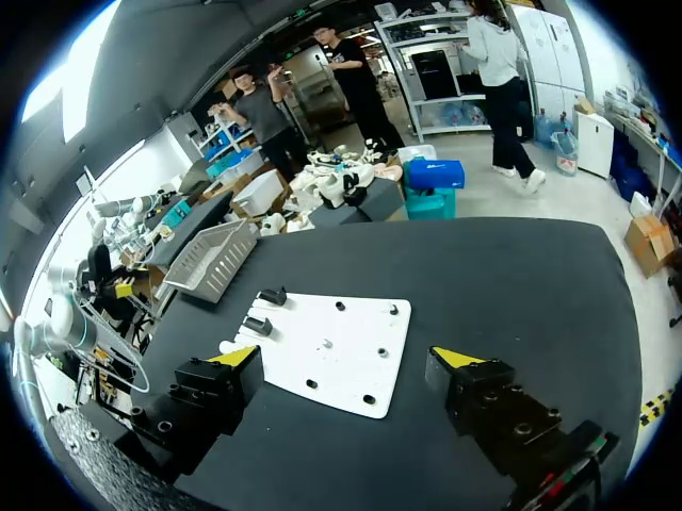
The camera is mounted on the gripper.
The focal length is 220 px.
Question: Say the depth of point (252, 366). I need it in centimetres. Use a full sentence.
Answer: Looking through the camera, point (252, 366) is about 8.8cm away.

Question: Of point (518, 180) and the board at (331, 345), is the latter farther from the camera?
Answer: Nope.

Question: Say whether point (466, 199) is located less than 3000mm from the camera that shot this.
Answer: Yep.

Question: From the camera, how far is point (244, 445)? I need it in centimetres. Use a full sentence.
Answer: Seen from the camera, point (244, 445) lies at a depth of 23.2cm.

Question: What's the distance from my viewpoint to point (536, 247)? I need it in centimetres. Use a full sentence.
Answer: Relative to the camera, point (536, 247) sits at a depth of 25.8cm.

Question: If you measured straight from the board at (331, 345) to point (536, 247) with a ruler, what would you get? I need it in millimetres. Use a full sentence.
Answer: The board at (331, 345) and point (536, 247) sit about 348mm from each other.

